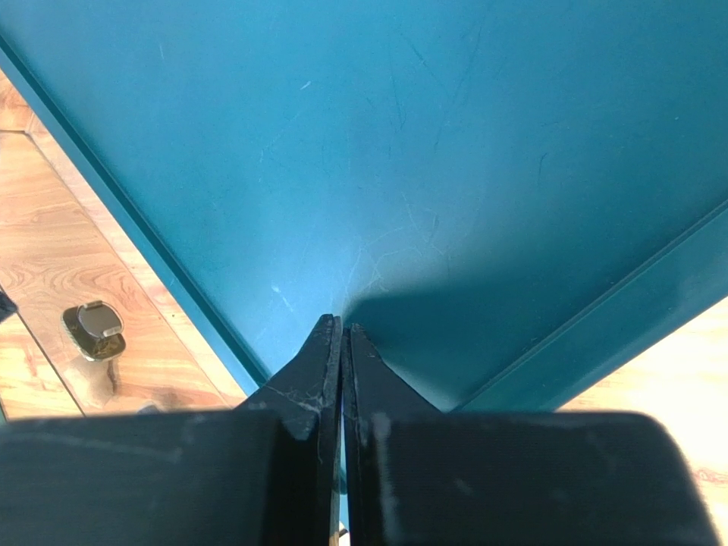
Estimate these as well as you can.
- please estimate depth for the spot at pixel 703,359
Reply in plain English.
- 0.248 meters.
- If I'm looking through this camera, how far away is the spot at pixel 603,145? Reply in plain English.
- The spot at pixel 603,145 sits about 0.112 meters away.
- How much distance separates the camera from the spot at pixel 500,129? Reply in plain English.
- That's 0.122 meters.
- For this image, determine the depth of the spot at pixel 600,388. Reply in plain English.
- I'd say 0.273 meters.
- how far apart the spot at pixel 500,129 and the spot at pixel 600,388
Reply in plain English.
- Close to 0.206 meters.
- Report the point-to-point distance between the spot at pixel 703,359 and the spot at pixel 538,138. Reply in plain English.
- About 0.198 meters, straight-line.
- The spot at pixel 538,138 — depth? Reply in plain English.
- 0.118 meters or so.
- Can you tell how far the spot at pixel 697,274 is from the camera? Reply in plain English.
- Looks like 0.106 meters.
